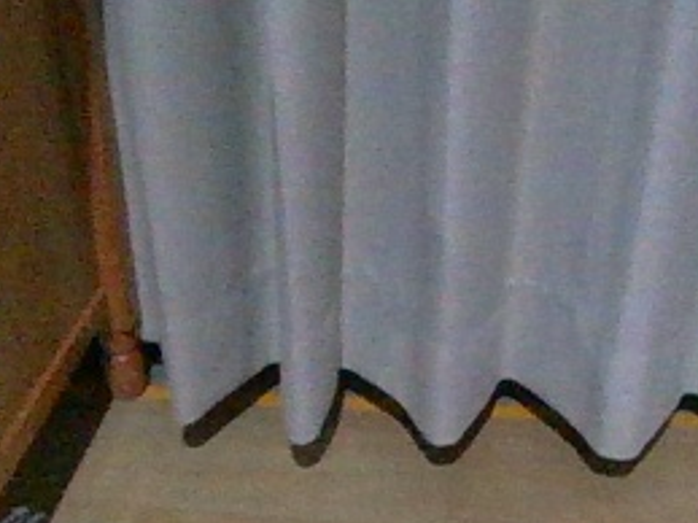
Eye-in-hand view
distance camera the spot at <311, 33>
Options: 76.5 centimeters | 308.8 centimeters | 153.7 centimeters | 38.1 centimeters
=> 76.5 centimeters
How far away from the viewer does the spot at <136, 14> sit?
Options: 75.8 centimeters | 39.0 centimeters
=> 75.8 centimeters
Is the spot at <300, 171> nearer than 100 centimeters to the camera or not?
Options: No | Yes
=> Yes
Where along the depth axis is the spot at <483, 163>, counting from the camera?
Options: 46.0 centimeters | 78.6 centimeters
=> 78.6 centimeters
